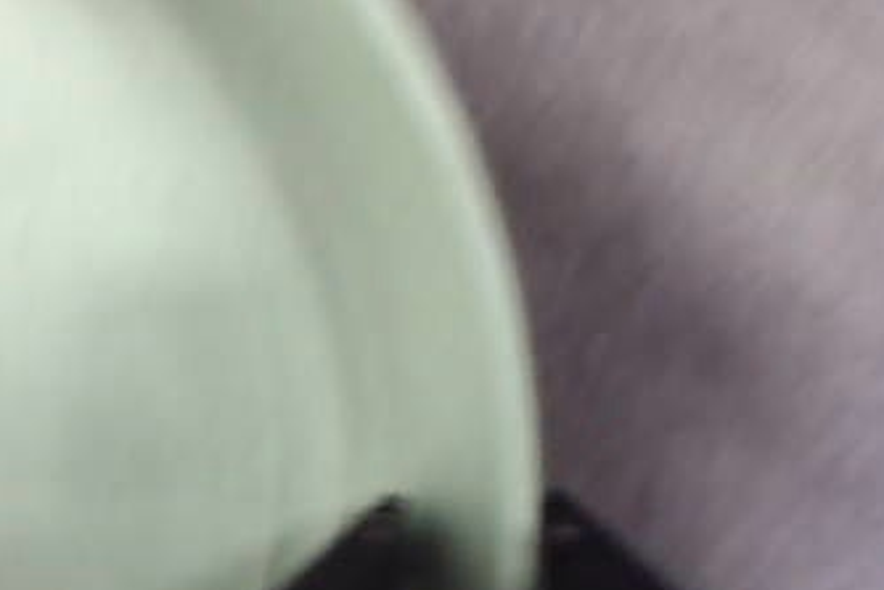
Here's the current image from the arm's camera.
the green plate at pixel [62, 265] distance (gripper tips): 6.2 centimetres
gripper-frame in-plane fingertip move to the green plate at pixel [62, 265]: left by 5.1 centimetres, up by 2.2 centimetres
